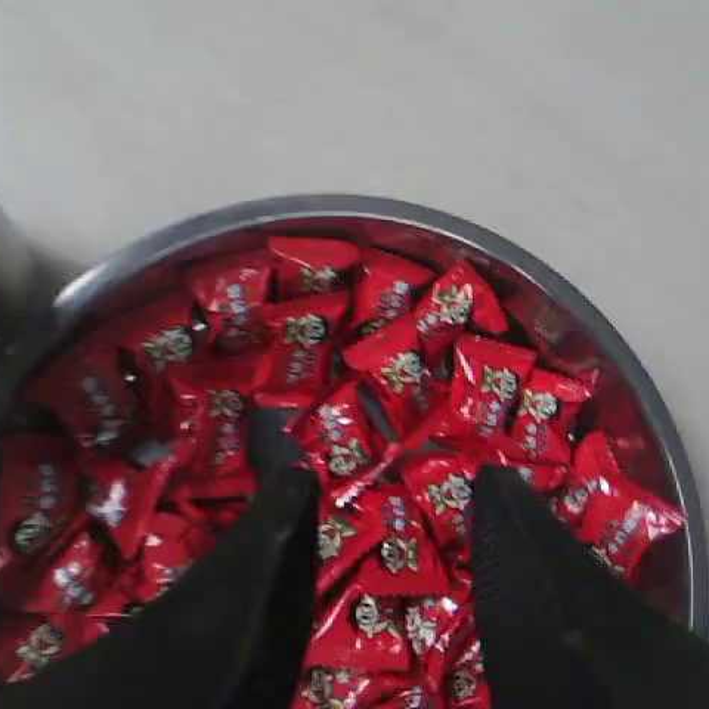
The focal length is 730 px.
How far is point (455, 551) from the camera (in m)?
0.239
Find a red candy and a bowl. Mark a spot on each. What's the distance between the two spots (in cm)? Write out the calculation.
Red candy: pixel (310, 265), depth: about 23.7 cm
Bowl: pixel (557, 321), depth: about 25.0 cm
Gap across the image: about 8.5 cm
Depth gap = 25.0 - 23.7 = 1.3 cm
Total distance = sqrt(gap across the image^2 + depth gap^2) = sqrt(8.5^2 + 1.3^2) = 8.6 cm
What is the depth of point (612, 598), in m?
0.079
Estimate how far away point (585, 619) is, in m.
0.074
